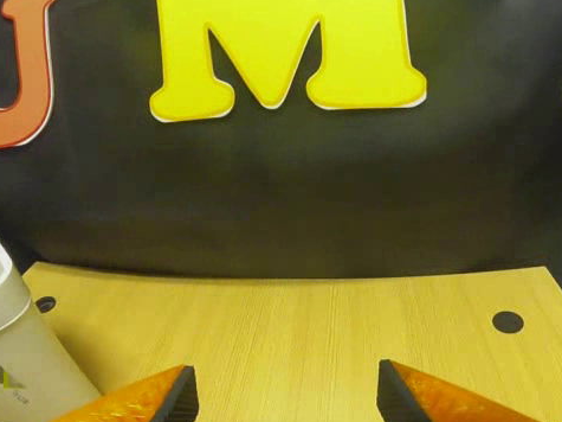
pixel (129, 109) vs pixel (312, 236), which is further away
Answer: pixel (312, 236)
Camera-to-black cloth wall located at (289, 192) range? Report lengths in inches. Just the number.
Answer: 21.4
Distance of the pale wooden table located at (299, 359) from the lens? Report lengths in inches. Just the number.
Answer: 20.3
What's the camera's distance to pixel (150, 191)? Report lengths in inches. Just the number.
Answer: 22.2
distance the pale wooden table located at (299, 359) and the black cloth wall located at (289, 192)
Report lengths in inches. Just the number.
Answer: 10.9
Pixel (387, 77) is how far from the camera? Report lengths in inches. Just the number.
Answer: 16.9
What is the Euclidean distance between pixel (236, 78) and pixel (387, 77)? Report lengths in inches. Just the number.
Answer: 7.5
What depth would a depth sensor at the camera report for pixel (431, 184)? Report lengths in inches. Just the number.
Answer: 20.2
